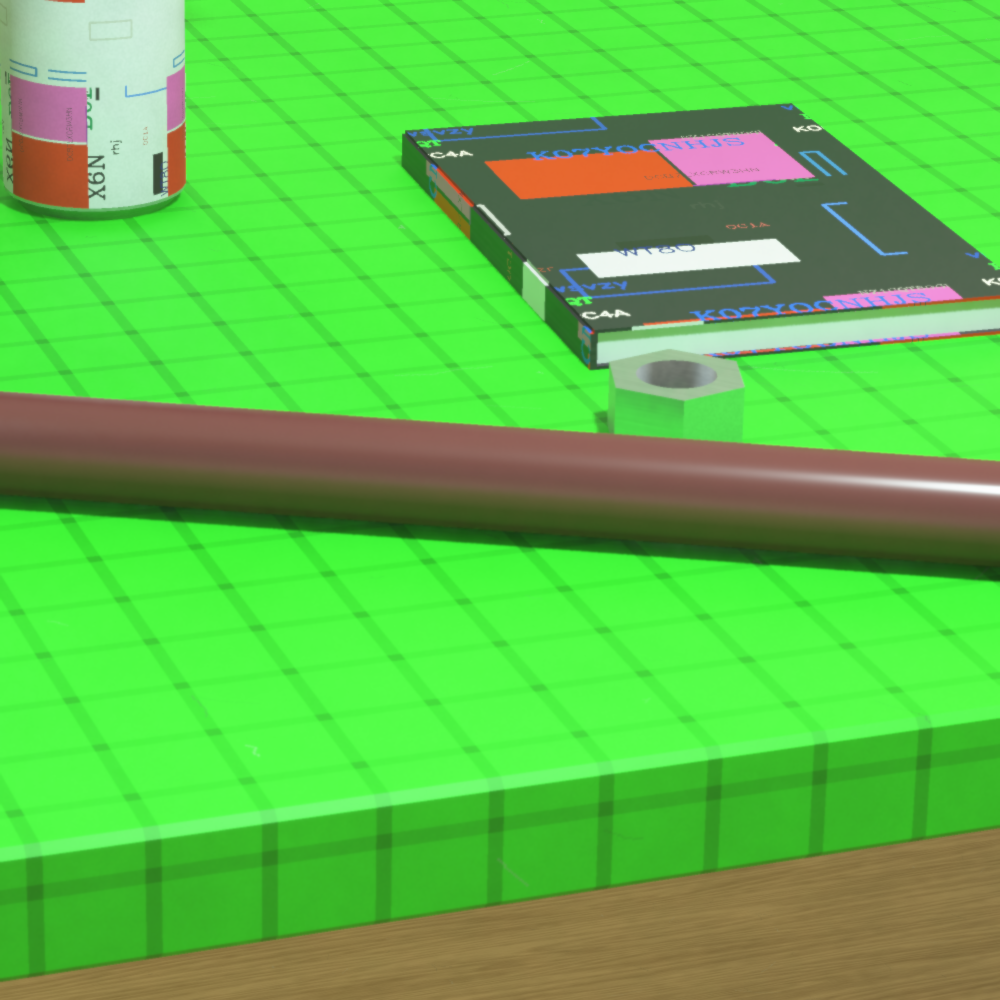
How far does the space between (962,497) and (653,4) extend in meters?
0.501

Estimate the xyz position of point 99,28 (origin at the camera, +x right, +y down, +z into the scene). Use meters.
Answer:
(-0.113, -0.133, 1.148)

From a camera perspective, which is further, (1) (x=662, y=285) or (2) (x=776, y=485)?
(1) (x=662, y=285)

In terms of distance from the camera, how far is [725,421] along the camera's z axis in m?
1.009

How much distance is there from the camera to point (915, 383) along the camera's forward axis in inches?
41.81

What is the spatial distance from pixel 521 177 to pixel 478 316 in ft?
0.297

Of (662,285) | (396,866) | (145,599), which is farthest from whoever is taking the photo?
(662,285)

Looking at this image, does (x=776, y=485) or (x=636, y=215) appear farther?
(x=636, y=215)

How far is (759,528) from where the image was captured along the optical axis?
0.942 m

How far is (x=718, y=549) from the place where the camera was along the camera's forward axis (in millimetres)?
956

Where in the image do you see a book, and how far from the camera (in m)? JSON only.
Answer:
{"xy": [704, 234], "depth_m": 1.137}

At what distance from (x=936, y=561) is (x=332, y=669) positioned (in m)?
0.149

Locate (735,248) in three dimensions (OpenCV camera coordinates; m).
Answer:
(0.065, -0.069, 1.126)

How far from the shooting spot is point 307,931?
0.837m

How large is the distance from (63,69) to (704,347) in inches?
8.25

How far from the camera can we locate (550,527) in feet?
3.122

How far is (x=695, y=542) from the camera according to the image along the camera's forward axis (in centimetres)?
94.9

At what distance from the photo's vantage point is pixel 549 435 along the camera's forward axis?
0.952m
